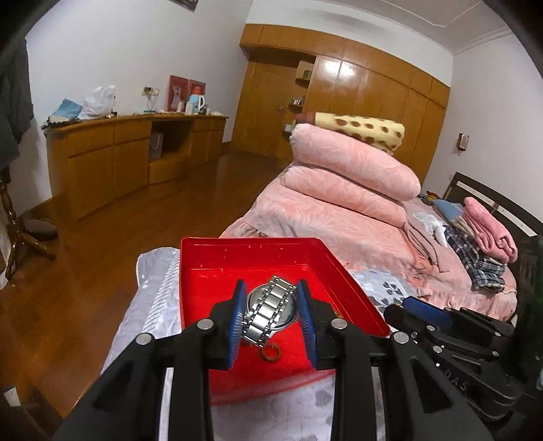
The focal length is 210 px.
Give me the range from the camera to pixel 294,69. Give it in centimeters. Number only. -> 279
camera to pixel 223,64 distance pls
Give it in centimeters. Number only. -> 236
Estimate how far from the lens pixel 295,71 is. Give it in centimeters. Number only. -> 280
